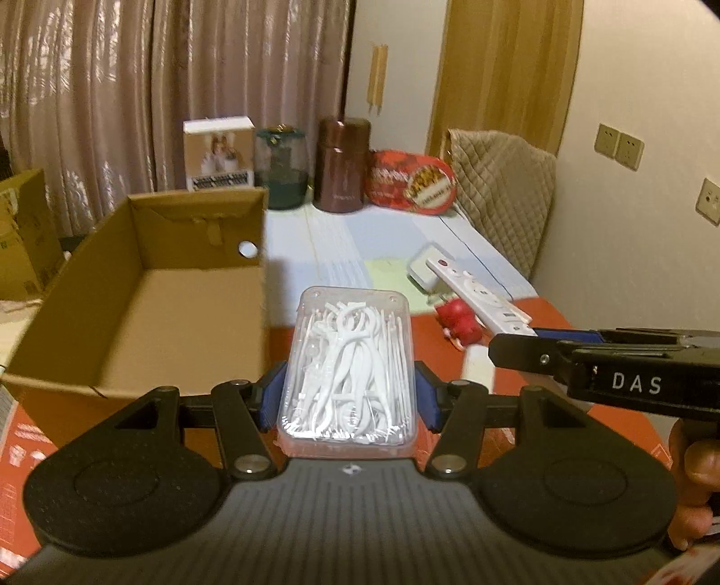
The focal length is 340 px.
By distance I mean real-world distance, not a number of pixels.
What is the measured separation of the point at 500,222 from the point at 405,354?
87.5cm

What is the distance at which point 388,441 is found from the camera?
0.379ft

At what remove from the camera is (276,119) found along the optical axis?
4.422 ft

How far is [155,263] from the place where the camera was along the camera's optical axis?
458 millimetres

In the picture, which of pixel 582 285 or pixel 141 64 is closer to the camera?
pixel 582 285

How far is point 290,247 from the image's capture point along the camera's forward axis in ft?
1.851

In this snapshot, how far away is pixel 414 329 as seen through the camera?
43.1 cm

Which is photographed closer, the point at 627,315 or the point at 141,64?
the point at 627,315

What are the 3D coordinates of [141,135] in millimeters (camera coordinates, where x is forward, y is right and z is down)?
(1197, -958, -686)

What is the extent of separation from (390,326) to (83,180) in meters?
1.785

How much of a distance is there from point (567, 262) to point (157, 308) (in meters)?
1.105

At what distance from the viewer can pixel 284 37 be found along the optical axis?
3.709 ft

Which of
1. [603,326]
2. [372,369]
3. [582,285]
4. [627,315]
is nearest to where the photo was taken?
[372,369]

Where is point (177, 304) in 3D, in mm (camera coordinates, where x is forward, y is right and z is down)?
(412, -235, 25)

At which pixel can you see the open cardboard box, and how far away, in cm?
(149, 306), 40.0 cm

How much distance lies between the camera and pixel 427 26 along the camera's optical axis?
667mm

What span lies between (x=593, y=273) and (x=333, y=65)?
4.382ft

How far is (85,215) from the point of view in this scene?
4.291 feet
